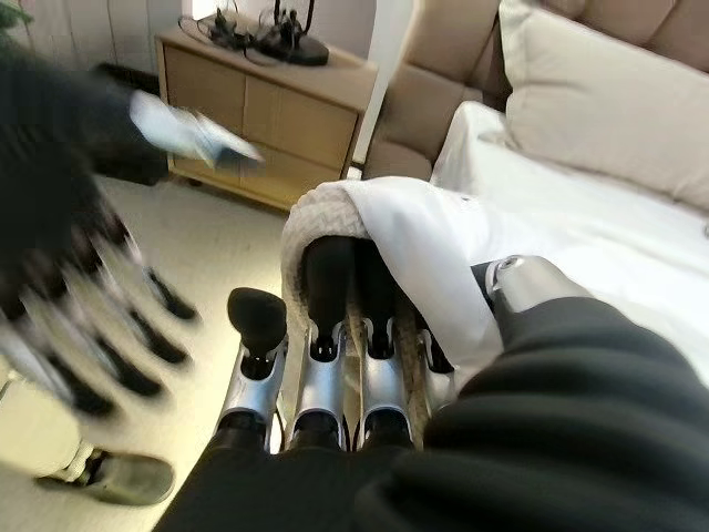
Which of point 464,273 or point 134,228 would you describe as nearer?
point 464,273

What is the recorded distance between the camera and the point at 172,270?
27.29 inches

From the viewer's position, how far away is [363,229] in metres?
0.09

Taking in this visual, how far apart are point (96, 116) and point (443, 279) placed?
13.6cm

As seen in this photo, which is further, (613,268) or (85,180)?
(613,268)

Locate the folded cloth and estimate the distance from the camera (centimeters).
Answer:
(399,238), 9.1 centimeters

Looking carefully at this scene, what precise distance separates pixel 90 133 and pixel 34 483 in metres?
0.52

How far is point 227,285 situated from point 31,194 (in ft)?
1.94

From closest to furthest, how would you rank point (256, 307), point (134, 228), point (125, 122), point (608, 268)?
point (256, 307) < point (125, 122) < point (608, 268) < point (134, 228)

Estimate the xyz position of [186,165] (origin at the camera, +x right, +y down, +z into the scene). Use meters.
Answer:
(-0.413, -0.280, 0.875)

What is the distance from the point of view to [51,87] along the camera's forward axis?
117 mm

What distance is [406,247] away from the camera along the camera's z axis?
9.1 cm

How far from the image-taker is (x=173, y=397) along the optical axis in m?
0.53

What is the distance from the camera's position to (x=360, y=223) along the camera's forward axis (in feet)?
0.30

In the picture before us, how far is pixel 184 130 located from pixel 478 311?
0.421ft

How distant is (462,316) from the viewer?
0.288 ft

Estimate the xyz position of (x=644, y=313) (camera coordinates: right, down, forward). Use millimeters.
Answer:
(350, 46, 392)

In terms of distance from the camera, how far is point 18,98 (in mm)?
111
